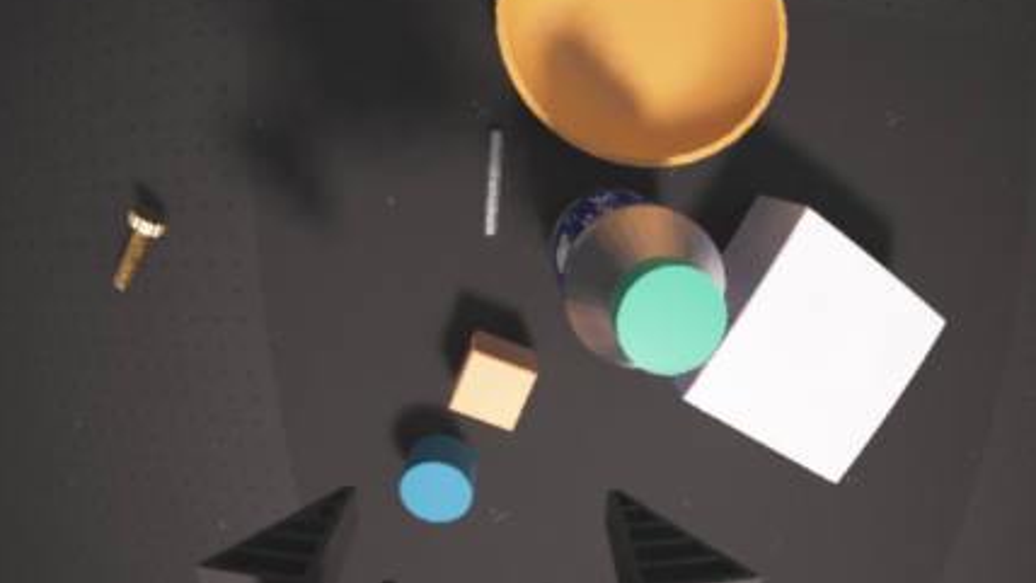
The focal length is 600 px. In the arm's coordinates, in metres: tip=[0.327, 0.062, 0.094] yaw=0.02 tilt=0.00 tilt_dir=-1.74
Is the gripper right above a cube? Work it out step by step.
Cube: at (495, 381)
Where the gripper would land: (489, 403)
Gap right in the picture ~ 0.002 m
Gap up in the picture ~ 0.010 m
Picture right, in the arm's axes = (cos(yaw), sin(yaw)) = (cos(0.02), sin(0.02)) = (1.000, 0.020)
Picture up, in the arm's axes = (-sin(yaw), cos(yaw)) = (-0.020, 1.000)
Move = gap right * picture right + gap up * picture up = 0.002 * (1.000, 0.020) + 0.010 * (-0.020, 1.000) = (0.002, 0.010) m
Goal = tip + move = (0.327, 0.062) + (0.002, 0.010) = (0.329, 0.072) m
Length of the move = sqrt(0.002**2 + 0.010**2) = 0.010 m
Lined up (within 0.02 m)? 0.010 < 0.02, so yes
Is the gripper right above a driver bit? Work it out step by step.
Driver bit: at (492, 182)
Where the gripper would land: (489, 403)
Gap right in the picture ~ 0.001 m
Gap up in the picture ~ 0.088 m
Picture right, in the arm's axes = (cos(yaw), sin(yaw)) = (cos(0.02), sin(0.02)) = (1.000, 0.020)
Picture up, in the arm's axes = (-sin(yaw), cos(yaw)) = (-0.020, 1.000)
Move = gap right * picture right + gap up * picture up = 0.001 * (1.000, 0.020) + 0.088 * (-0.020, 1.000) = (-0.001, 0.088) m
Goal = tip + move = (0.327, 0.062) + (-0.001, 0.088) = (0.326, 0.150) m
Length of the move = sqrt((-0.001)**2 + 0.088**2) = 0.088 m
Lined up (within 0.02 m)? 0.088 >= 0.02, so no
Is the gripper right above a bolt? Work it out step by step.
Bolt: at (146, 226)
Where the gripper would land: (489, 403)
Gap right in the picture ~ -0.158 m
Gap up in the picture ~ 0.074 m
Picture right, in the arm's axes = (cos(yaw), sin(yaw)) = (cos(0.02), sin(0.02)) = (1.000, 0.020)
Picture up, in the arm's axes = (-sin(yaw), cos(yaw)) = (-0.020, 1.000)
Move = gap right * picture right + gap up * picture up = -0.158 * (1.000, 0.020) + 0.074 * (-0.020, 1.000) = (-0.159, 0.071) m
Goal = tip + move = (0.327, 0.062) + (-0.159, 0.071) = (0.168, 0.133) m
Length of the move = sqrt((-0.159)**2 + 0.071**2) = 0.174 m
Lined up (within 0.02 m)? 0.174 >= 0.02, so no
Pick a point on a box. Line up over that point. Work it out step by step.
Box: at (809, 339)
Where the gripper would land: (489, 403)
Gap right in the picture ~ 0.126 m
Gap up in the picture ~ 0.033 m
Picture right, in the arm's axes = (cos(yaw), sin(yaw)) = (cos(0.02), sin(0.02)) = (1.000, 0.020)
Picture up, in the arm's axes = (-sin(yaw), cos(yaw)) = (-0.020, 1.000)
Move = gap right * picture right + gap up * picture up = 0.126 * (1.000, 0.020) + 0.033 * (-0.020, 1.000) = (0.125, 0.036) m
Goal = tip + move = (0.327, 0.062) + (0.125, 0.036) = (0.452, 0.098) m
Length of the move = sqrt(0.125**2 + 0.036**2) = 0.130 m
Lined up to begin with (within 0.02 m)? 0.130 >= 0.02, so no
